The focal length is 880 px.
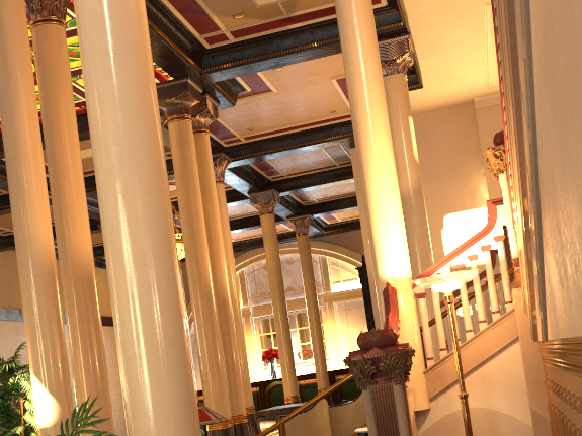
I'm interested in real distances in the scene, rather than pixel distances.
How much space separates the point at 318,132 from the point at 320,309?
12.7 m

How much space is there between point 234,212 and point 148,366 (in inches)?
827

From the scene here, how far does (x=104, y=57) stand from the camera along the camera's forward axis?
14.3 ft

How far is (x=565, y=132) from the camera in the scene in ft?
11.9

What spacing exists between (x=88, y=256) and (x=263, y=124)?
854 cm

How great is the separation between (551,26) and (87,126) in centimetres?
1209

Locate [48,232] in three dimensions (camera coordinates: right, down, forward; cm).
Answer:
(-225, 14, 823)

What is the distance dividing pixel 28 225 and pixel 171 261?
430 centimetres

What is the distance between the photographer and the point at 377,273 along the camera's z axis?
822 centimetres

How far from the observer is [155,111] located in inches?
174

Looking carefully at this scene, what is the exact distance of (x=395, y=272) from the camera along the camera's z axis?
8.14 metres

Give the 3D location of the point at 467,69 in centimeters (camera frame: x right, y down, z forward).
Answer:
(311, -261, 1609)

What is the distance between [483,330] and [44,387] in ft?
13.2

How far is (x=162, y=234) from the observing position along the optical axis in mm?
4248

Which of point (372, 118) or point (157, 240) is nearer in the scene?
point (157, 240)

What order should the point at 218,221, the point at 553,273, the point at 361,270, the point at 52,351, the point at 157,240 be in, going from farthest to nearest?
the point at 361,270
the point at 218,221
the point at 52,351
the point at 553,273
the point at 157,240

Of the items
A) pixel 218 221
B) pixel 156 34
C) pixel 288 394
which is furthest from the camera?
pixel 288 394

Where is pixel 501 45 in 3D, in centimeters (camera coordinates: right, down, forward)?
(127, -104, 553)

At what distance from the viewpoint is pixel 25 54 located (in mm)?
8524

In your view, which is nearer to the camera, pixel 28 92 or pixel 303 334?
pixel 28 92

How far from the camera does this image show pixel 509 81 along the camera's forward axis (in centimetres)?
556

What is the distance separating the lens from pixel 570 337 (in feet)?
15.5
